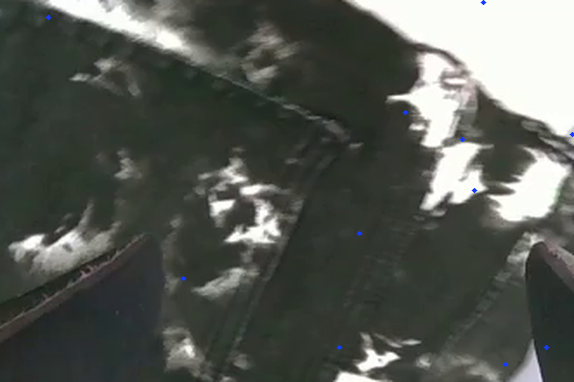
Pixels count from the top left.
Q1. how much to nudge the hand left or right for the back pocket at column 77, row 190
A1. 4.0in to the left

